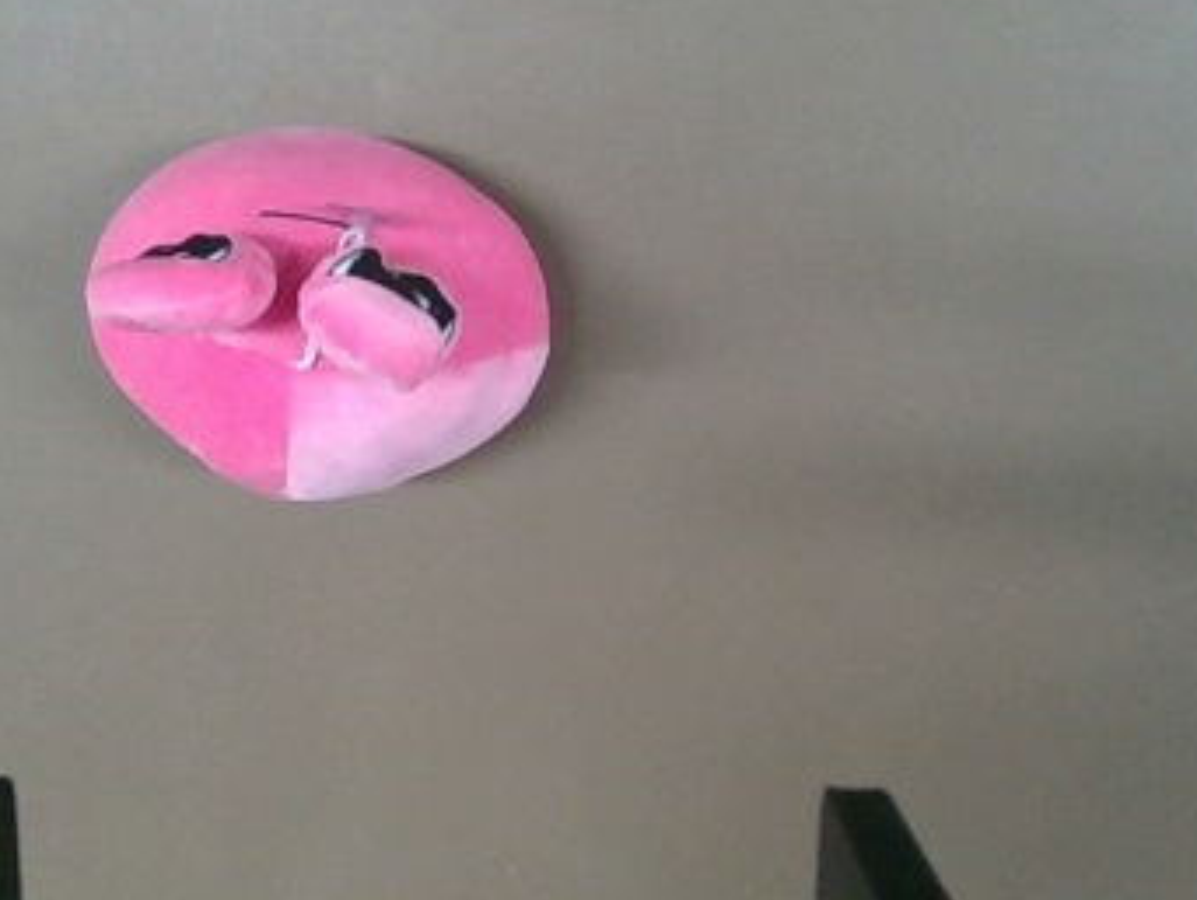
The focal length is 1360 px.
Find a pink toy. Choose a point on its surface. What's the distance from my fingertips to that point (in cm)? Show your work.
Where the fingertips would meet: pixel (418, 874), depth: about 16.4 cm
Pink toy: pixel (313, 309), depth: about 44.2 cm
Forward = object depth - fingertip depth = 44.2 - 16.4 = 27.8 cm
Right of the fingertips: about -5.1 cm
Down from the fingertips: about -7.9 cm
Straight-line distance = sqrt(forward^2 + right^2 + down^2) = sqrt(27.8^2 + (-5.1)^2 + (-7.9)^2) = 29.3 cm
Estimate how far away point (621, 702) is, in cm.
64.5
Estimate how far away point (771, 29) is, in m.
0.575
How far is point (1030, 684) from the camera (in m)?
0.623
